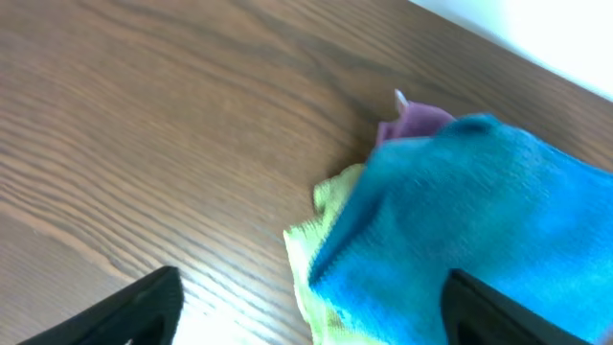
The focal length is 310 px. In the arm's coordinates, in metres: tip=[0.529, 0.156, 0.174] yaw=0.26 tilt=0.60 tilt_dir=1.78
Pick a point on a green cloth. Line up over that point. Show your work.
Green cloth: pixel (305, 236)
Going straight down, the gripper lands at: (300, 248)
Error right in the picture ≈ 0.003 m
Error up in the picture ≈ 0.007 m
Picture right, in the arm's axes = (cos(yaw), sin(yaw)) = (cos(0.26), sin(0.26)) = (0.966, 0.257)
Picture up, in the arm's axes = (-sin(yaw), cos(yaw)) = (-0.257, 0.966)
Move = error right · picture right + error up · picture up = 0.003 · (0.966, 0.257) + 0.007 · (-0.257, 0.966) = (0.001, 0.008) m
Target = tip + move = (0.529, 0.156) + (0.001, 0.008) = (0.530, 0.164) m
Length of the move = √(0.001² + 0.008²) = 0.008 m
Lined up before moving (within 0.02 m)? 0.008 < 0.02, so yes
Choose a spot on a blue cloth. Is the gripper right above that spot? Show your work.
Blue cloth: pixel (473, 200)
Going straight down, the gripper lands at: (300, 248)
Error right in the picture ≈ 0.088 m
Error up in the picture ≈ 0.029 m
Picture right, in the arm's axes = (cos(yaw), sin(yaw)) = (cos(0.26), sin(0.26)) = (0.966, 0.257)
Picture up, in the arm's axes = (-sin(yaw), cos(yaw)) = (-0.257, 0.966)
Move = error right · picture right + error up · picture up = 0.088 · (0.966, 0.257) + 0.029 · (-0.257, 0.966) = (0.078, 0.051) m
Target = tip + move = (0.529, 0.156) + (0.078, 0.051) = (0.607, 0.207) m
Length of the move = √(0.078² + 0.051²) = 0.093 m
Lined up (within 0.02 m)? 0.093 ≥ 0.02, so no
